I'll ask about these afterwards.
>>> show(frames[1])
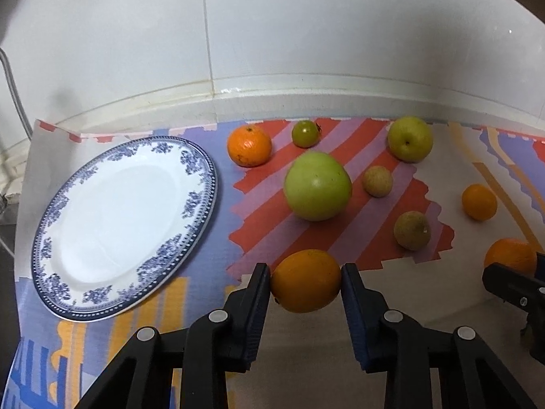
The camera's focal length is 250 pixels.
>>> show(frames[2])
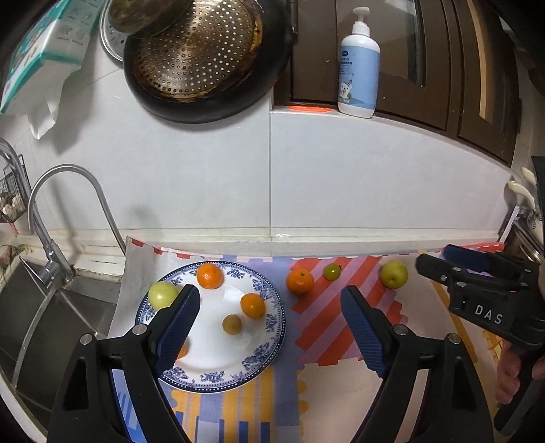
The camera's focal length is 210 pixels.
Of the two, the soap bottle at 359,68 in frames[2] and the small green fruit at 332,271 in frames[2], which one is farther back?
The small green fruit
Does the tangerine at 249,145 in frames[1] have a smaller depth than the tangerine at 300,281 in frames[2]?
Yep
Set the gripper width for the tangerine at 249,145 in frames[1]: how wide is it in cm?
4 cm
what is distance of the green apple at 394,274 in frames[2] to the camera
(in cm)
29 cm
